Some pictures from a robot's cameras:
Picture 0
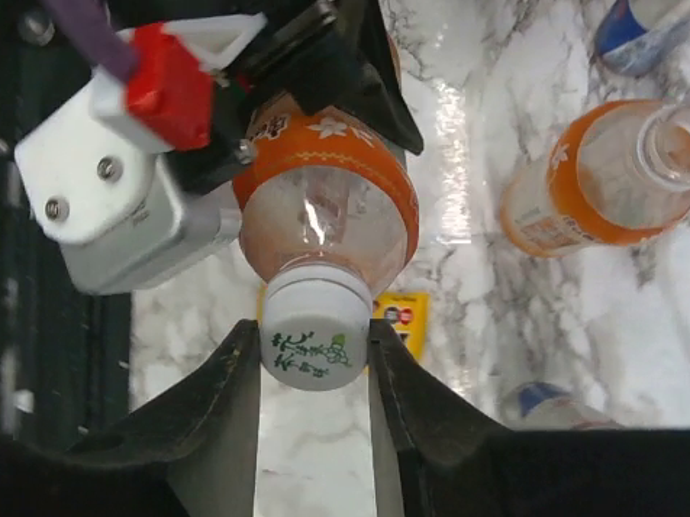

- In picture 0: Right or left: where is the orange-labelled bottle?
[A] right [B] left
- [A]
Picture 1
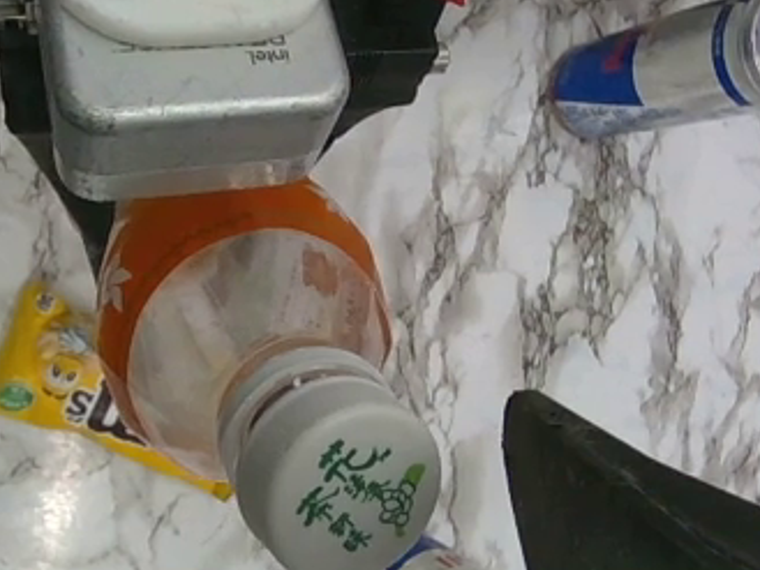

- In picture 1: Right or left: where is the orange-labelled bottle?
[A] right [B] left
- [B]
